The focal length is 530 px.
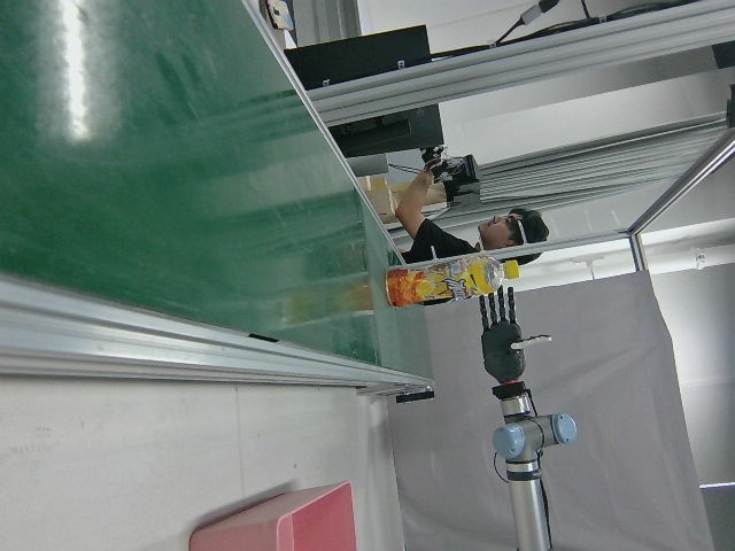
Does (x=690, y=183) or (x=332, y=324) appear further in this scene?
(x=690, y=183)

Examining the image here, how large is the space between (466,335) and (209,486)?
4.298 ft

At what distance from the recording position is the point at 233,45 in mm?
344

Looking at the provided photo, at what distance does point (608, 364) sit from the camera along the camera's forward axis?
67.78 inches

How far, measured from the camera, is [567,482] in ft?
5.501

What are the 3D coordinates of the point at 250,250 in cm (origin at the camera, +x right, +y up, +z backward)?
(-7.2, 1.5, -31.9)

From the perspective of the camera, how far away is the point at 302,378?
1.362 ft

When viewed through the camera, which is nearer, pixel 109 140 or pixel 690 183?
pixel 109 140

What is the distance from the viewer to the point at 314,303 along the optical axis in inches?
17.26

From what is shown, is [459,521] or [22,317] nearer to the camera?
[22,317]

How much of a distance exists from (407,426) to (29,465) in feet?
4.976

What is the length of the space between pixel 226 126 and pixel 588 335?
66.16 inches

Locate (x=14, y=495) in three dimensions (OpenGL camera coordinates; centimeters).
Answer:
(-24.8, -15.4, -36.8)

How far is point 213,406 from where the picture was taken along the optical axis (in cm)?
66.0

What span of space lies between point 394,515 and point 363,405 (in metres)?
0.432

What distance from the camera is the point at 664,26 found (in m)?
0.686

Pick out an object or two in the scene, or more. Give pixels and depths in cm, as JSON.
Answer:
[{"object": "bottle", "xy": [449, 281], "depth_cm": 95.8}]

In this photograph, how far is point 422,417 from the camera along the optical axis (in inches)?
70.85
